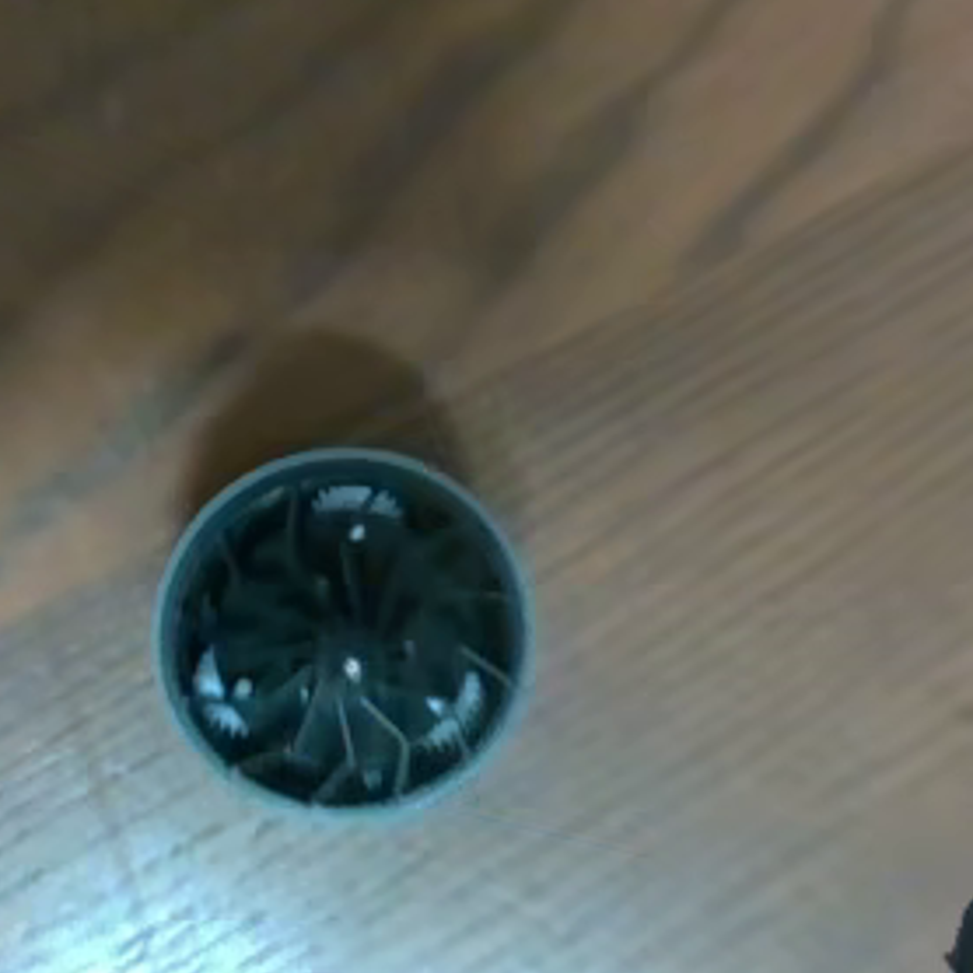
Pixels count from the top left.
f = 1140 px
**Question:** To pick up the black spoked disc located at (341, 600), how wide is it across? (Unit: inches) Answer in JSON.
**Answer:** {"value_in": 2}

**Question:** What's the depth to the black spoked disc located at (341, 600)? (Unit: inches) Answer in JSON.
**Answer:** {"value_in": 6}

